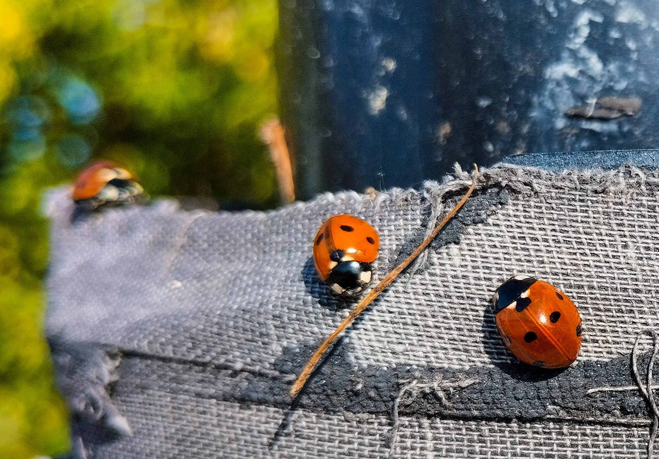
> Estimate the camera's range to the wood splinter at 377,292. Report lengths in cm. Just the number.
4.9
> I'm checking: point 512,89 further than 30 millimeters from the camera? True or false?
True
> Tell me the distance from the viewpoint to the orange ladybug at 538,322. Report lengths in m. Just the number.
0.046
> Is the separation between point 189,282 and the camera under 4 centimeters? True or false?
False
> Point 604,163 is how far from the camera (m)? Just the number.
0.049
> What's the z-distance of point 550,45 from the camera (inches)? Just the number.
1.9
